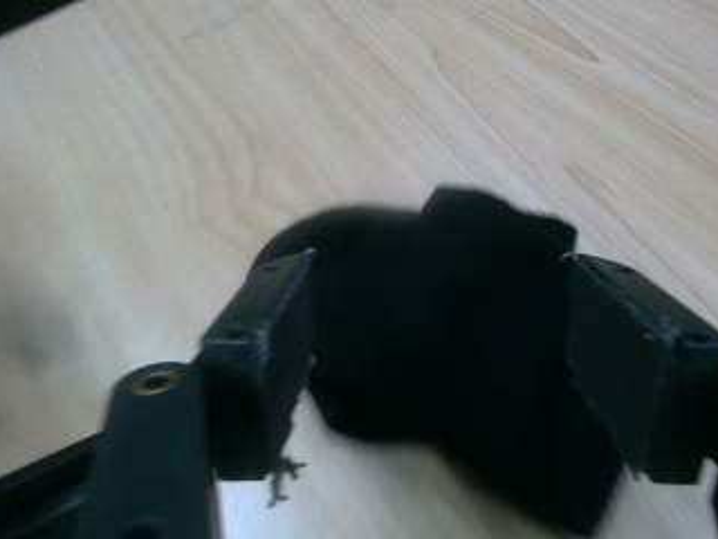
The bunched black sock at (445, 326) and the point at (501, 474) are 0.05 meters apart.
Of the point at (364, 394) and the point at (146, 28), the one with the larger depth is the point at (146, 28).
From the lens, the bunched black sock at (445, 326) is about 0.15 meters away.
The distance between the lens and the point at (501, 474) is 0.14 meters.
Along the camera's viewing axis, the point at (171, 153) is 0.22 meters out.
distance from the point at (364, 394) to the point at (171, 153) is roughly 0.15 meters
